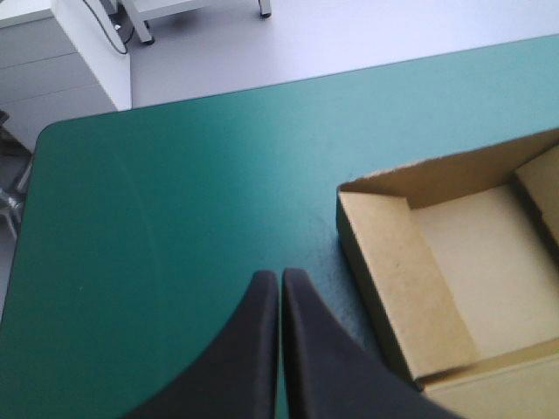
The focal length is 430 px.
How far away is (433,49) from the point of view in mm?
1818

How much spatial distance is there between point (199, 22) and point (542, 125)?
1848 mm

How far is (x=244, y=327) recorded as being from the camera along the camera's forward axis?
0.086 metres

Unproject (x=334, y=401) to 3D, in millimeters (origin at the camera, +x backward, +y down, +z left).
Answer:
(-61, 30, -8)

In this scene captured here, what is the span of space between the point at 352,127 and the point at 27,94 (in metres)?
1.400

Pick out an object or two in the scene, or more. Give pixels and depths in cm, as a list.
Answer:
- white cabinet (70, 60): 150.2 cm

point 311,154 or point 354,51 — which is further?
point 354,51

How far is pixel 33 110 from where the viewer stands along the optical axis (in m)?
1.604

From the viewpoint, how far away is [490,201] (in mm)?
526

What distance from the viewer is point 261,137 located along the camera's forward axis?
2.068ft

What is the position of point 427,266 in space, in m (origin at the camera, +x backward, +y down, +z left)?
(-0.430, 0.078, -0.150)

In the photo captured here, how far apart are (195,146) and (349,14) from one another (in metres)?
1.619

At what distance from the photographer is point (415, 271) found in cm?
41.9

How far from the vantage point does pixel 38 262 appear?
0.569 metres

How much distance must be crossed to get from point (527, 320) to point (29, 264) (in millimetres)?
593

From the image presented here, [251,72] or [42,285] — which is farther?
[251,72]

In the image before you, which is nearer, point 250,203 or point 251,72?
point 250,203

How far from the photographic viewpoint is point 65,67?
1.517m
